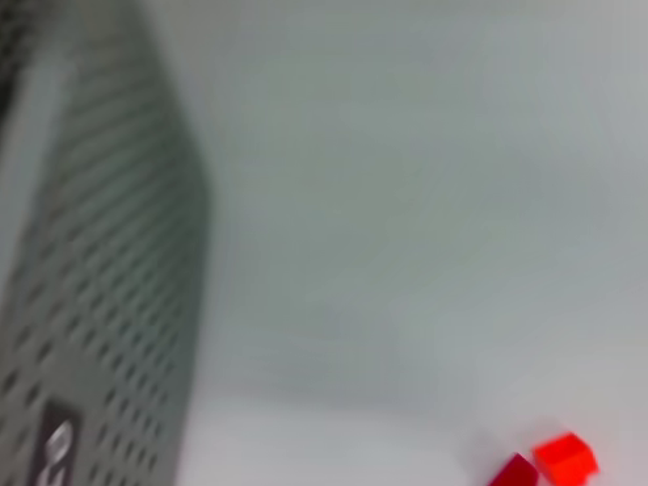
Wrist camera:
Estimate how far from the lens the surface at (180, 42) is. approx. 38.2 centimeters
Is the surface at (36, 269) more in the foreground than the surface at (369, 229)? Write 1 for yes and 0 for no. 1
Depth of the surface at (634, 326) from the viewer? approx. 29.3 centimeters
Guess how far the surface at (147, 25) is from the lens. approx. 25.3 centimeters
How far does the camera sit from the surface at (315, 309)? approx. 31.2 centimeters
